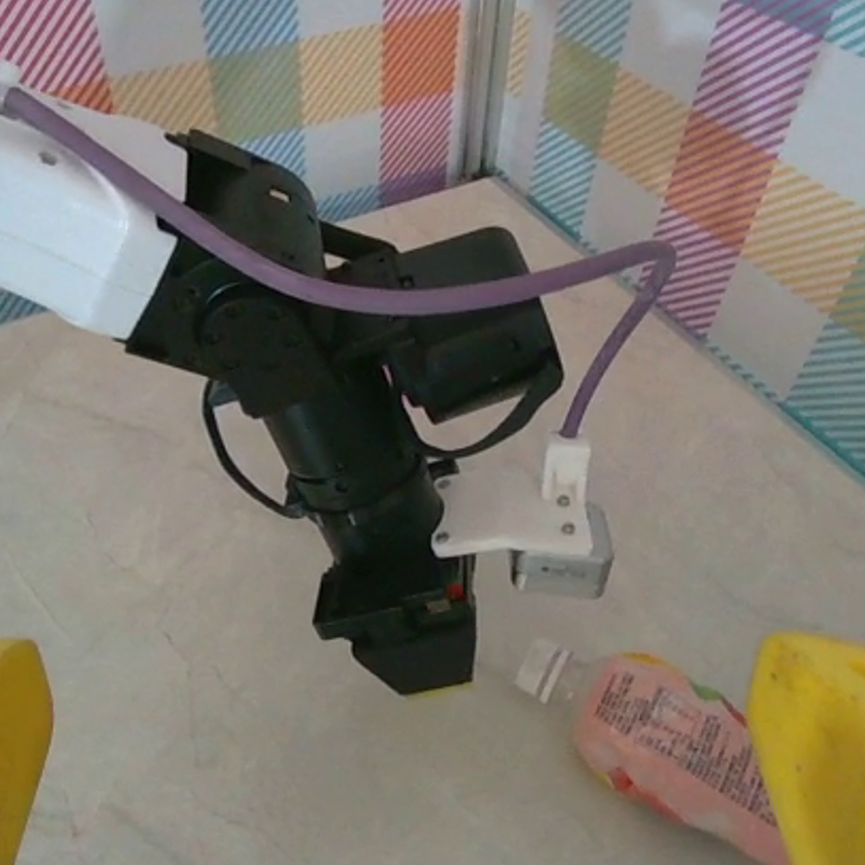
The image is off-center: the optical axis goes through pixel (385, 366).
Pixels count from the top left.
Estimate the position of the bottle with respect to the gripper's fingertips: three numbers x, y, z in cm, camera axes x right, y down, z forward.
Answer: [13.8, 15.1, 32.5]
